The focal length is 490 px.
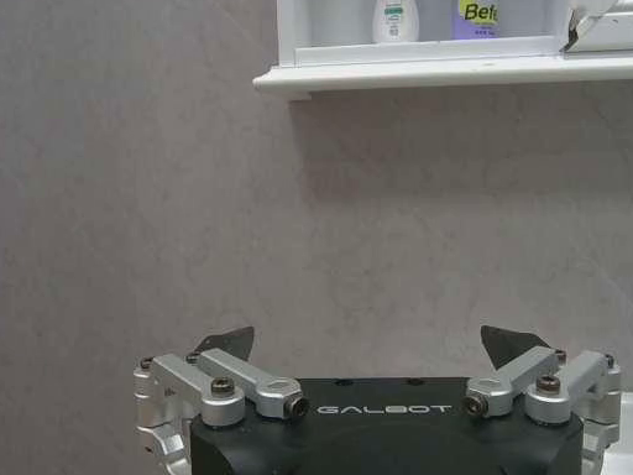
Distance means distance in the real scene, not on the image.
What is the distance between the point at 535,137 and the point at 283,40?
1.005 ft

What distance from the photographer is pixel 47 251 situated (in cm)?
70.8

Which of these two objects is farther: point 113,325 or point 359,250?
point 113,325

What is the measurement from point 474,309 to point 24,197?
63.3 centimetres

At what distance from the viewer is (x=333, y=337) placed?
0.65 meters

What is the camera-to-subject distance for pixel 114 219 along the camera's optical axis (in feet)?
2.23

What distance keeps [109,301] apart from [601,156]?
0.67m

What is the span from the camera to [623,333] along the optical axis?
0.57m

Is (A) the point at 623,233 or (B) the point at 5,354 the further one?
(B) the point at 5,354

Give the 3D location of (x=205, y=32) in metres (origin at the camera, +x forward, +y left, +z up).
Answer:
(0.604, 0.137, 0.255)

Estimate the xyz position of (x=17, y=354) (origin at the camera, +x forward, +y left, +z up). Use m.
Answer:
(0.751, 0.446, -0.175)

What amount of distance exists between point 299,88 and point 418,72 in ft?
0.39

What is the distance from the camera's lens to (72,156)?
0.67 metres

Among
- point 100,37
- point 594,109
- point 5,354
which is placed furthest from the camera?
point 5,354

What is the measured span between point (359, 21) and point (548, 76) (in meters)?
0.24

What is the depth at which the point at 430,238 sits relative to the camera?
596 millimetres

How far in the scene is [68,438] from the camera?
765mm

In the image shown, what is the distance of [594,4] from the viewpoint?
0.41 metres

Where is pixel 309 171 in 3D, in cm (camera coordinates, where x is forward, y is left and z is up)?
(61.1, 0.8, 8.3)

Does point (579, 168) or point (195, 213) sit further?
point (195, 213)

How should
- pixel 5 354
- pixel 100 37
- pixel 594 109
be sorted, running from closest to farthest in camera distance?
1. pixel 594 109
2. pixel 100 37
3. pixel 5 354

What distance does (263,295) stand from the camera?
65.7 centimetres

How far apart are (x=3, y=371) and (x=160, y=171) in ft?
1.35
